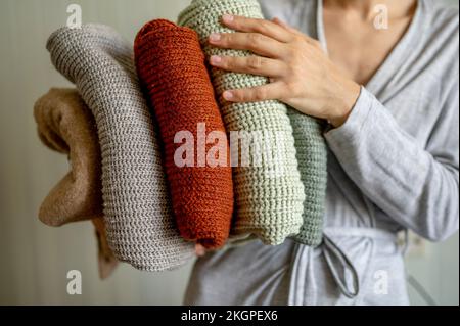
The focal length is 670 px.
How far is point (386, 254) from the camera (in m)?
1.139
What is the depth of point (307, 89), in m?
0.910
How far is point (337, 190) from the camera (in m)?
1.102
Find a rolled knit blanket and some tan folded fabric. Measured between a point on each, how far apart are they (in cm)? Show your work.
Rolled knit blanket: at (123, 147), depth ≈ 82.3 cm
Tan folded fabric: at (83, 161), depth ≈ 87.5 cm
Offset in the image plane ≈ 6.3 cm
Depth offset = 87.5 - 82.3 = 5.2 cm
Distance = √(offset in the image plane² + depth offset²) = √(6.3² + 5.2²) = 8.2 cm
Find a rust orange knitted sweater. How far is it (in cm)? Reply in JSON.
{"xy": [185, 113], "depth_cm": 81.4}
